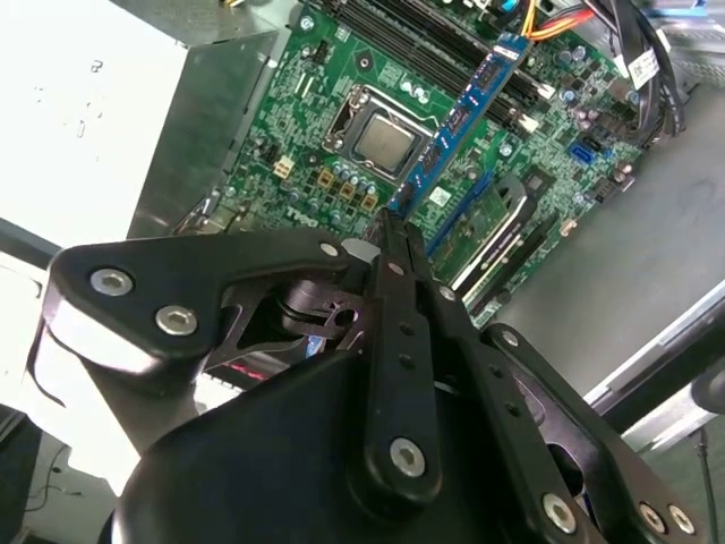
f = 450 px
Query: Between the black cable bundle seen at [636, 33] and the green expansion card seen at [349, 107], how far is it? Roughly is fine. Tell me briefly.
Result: About 17 centimetres.
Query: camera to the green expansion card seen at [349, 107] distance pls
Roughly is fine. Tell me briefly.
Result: Approximately 30 centimetres.
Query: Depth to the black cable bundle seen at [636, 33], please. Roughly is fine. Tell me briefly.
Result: Roughly 22 centimetres.
